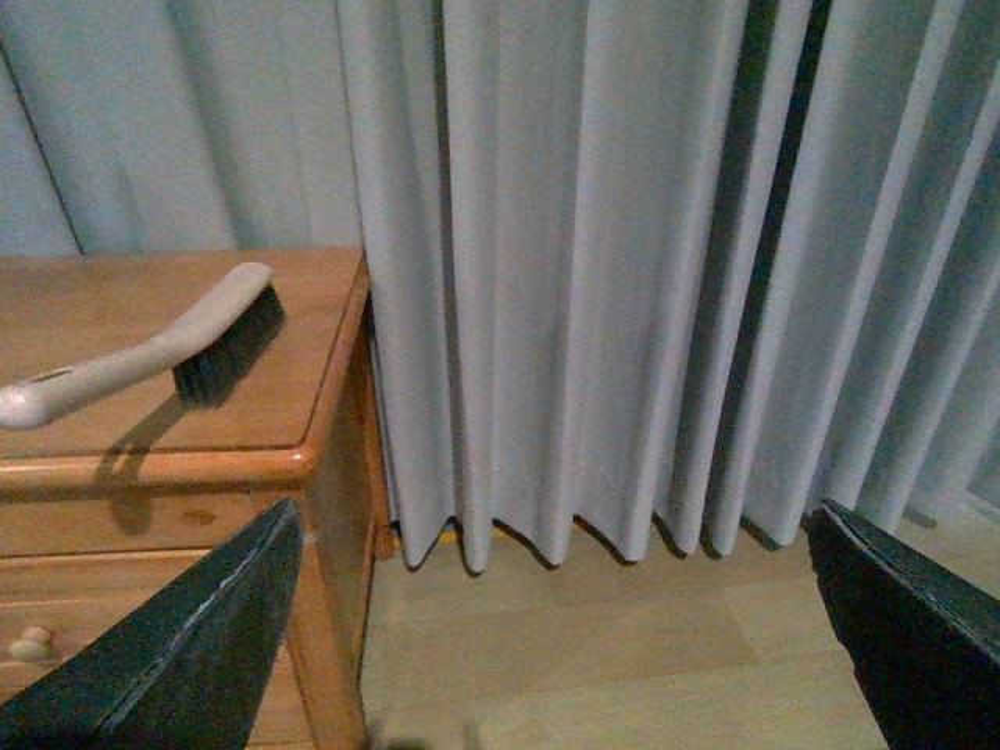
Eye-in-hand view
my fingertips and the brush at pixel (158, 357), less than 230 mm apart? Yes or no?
No.
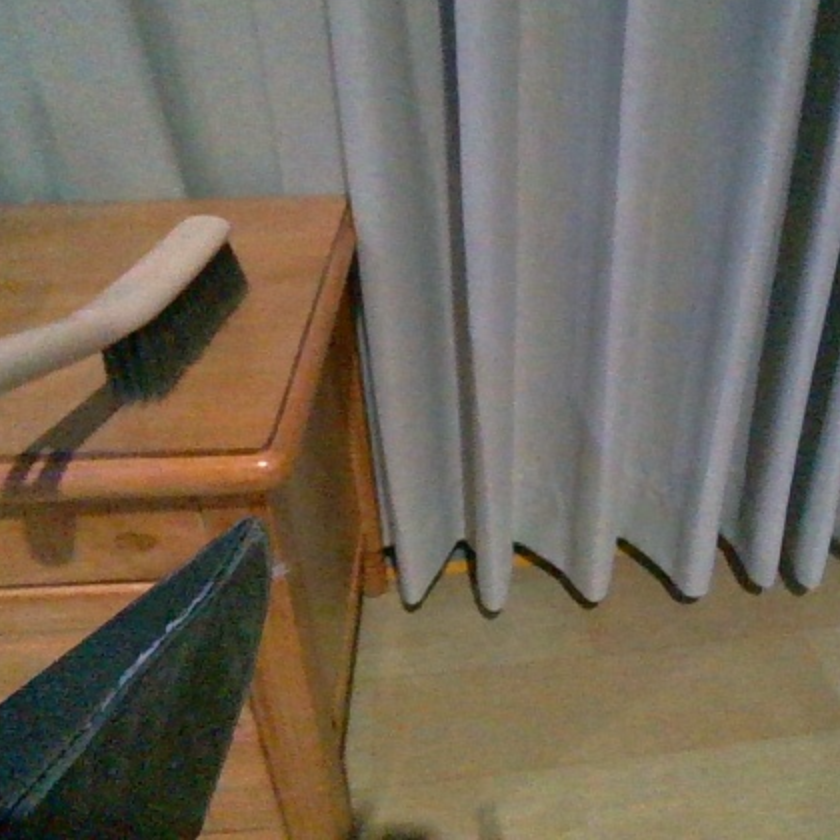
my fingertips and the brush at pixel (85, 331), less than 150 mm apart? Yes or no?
No.
